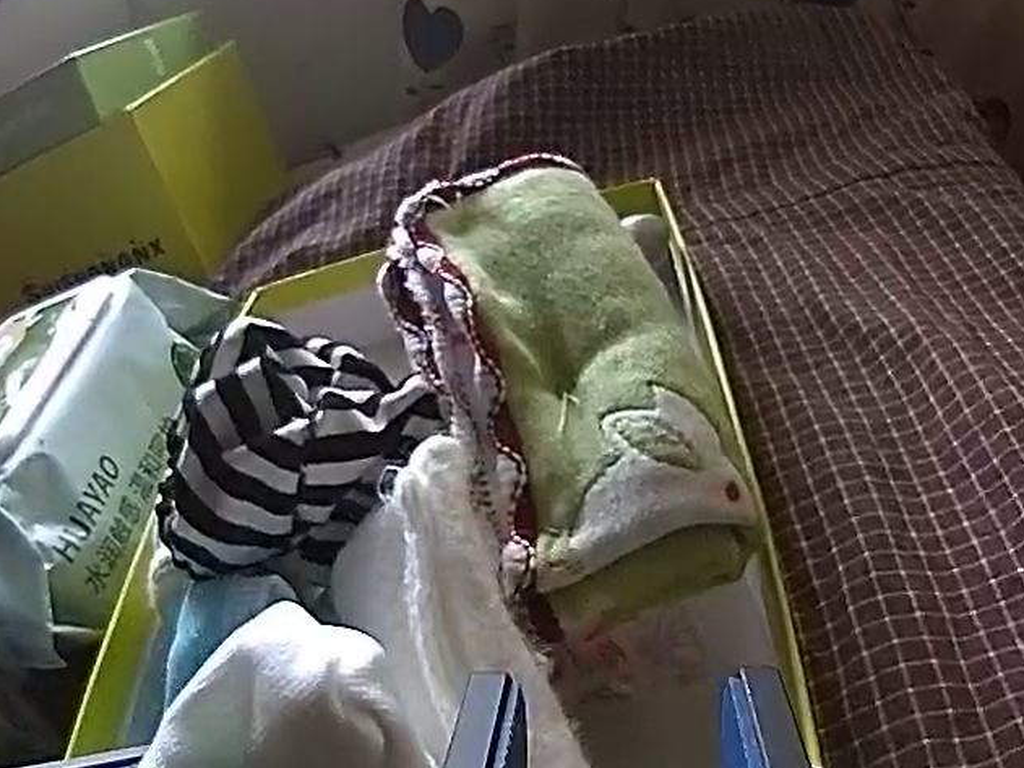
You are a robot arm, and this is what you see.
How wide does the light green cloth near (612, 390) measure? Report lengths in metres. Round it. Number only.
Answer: 0.04
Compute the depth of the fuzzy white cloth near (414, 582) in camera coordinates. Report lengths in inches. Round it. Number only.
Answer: 7
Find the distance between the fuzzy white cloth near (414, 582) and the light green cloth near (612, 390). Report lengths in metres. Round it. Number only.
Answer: 0.05
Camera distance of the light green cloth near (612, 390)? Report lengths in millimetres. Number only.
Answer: 192
